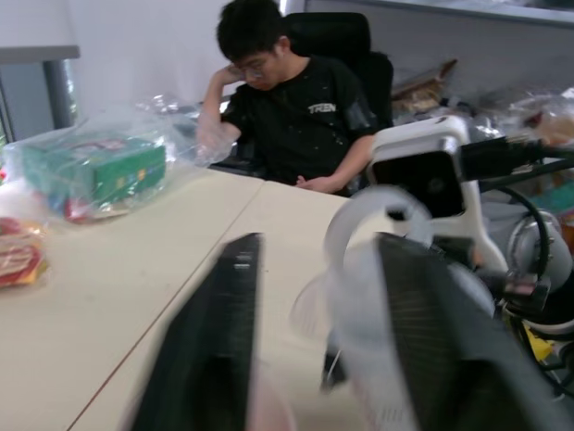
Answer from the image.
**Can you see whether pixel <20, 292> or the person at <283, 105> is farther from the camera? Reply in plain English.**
I'd go with the person at <283, 105>.

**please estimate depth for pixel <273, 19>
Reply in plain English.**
It's about 0.942 m away.

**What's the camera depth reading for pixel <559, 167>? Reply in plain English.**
About 0.179 m from the camera.

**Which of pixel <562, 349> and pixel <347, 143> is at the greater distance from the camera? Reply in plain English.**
Pixel <347, 143> is deeper.

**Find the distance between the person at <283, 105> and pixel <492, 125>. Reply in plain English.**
I get 0.894 m.

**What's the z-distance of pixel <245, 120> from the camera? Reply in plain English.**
Somewhere near 1.115 m.

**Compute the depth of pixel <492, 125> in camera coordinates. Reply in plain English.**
1.434 m, roughly.

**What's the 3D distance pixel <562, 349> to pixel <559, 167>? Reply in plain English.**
approx 0.214 m

